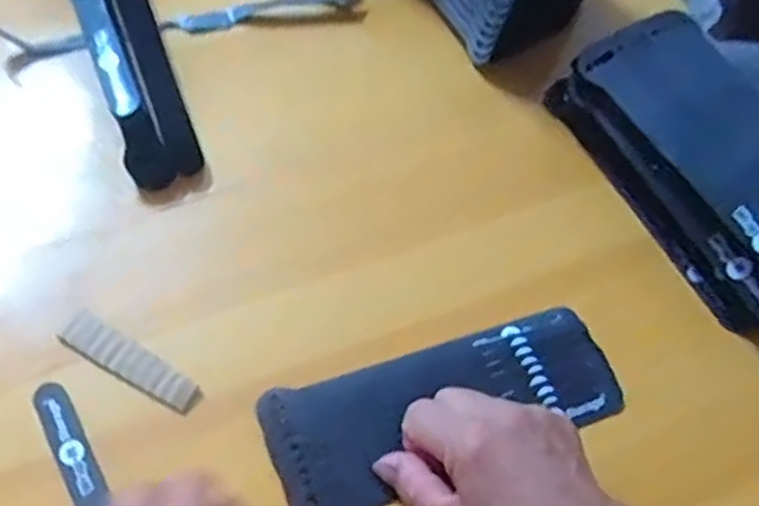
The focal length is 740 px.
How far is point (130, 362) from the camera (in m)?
0.417
